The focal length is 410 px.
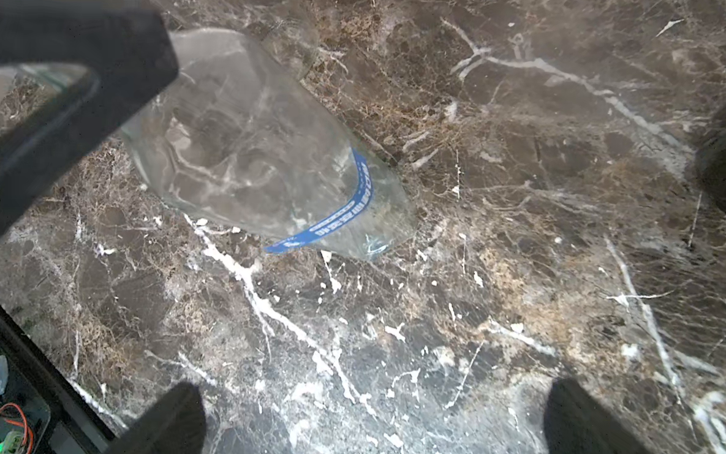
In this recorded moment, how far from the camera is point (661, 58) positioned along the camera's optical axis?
0.255 m

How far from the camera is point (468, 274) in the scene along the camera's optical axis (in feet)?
0.933

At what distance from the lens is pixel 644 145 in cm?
25.3

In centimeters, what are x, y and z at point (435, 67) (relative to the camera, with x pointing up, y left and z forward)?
(12.0, -5.9, 31.5)

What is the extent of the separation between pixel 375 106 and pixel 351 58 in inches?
2.04

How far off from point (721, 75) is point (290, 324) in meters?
0.333

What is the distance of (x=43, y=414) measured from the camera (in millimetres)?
400

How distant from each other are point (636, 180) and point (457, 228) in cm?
11.5

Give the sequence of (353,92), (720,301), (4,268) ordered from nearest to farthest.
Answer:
(720,301) < (353,92) < (4,268)

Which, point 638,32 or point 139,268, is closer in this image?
point 638,32

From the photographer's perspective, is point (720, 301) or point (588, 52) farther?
point (588, 52)

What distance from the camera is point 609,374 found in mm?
248

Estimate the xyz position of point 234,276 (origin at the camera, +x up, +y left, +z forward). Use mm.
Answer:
(-36, 107, 358)

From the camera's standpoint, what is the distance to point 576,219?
0.864 ft

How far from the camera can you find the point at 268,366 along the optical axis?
1.094 feet

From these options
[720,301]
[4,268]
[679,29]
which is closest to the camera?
[720,301]

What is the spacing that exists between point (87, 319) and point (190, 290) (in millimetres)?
125

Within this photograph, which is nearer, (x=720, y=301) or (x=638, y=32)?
(x=720, y=301)

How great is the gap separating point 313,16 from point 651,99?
0.282m

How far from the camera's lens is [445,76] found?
1.019 ft

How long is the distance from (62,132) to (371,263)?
0.247m

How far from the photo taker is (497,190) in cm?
28.4

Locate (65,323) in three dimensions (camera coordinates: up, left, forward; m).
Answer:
(-0.084, 0.290, 0.426)
